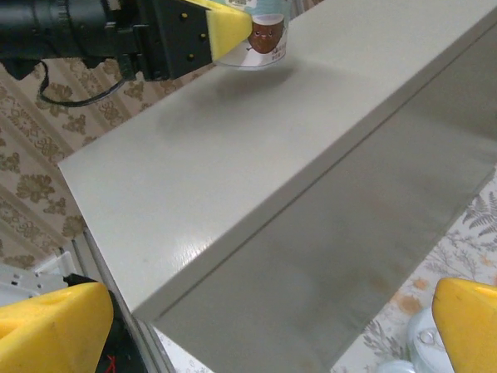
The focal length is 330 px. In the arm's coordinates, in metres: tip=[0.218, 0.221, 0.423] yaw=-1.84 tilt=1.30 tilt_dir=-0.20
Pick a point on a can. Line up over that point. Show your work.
Can: at (249, 12)
Where the gripper would land: (309, 366)
Offset right in the picture ≈ -0.007 m
Offset up in the picture ≈ 0.209 m
Picture right, in the arm's axes = (cos(yaw), sin(yaw)) = (cos(-1.84), sin(-1.84)) = (-0.266, -0.964)
Picture up, in the arm's axes = (-sin(yaw), cos(yaw)) = (0.964, -0.266)
Move = offset right * picture right + offset up * picture up = -0.007 * (-0.266, -0.964) + 0.209 * (0.964, -0.266) = (0.203, -0.049) m
Goal = tip + move = (0.218, 0.221) + (0.203, -0.049) = (0.421, 0.172) m
Distance to move = sqrt(0.203^2 + (-0.049)^2) = 0.209 m
Lined up before moving (within 0.02 m)? 0.209 >= 0.02, so no
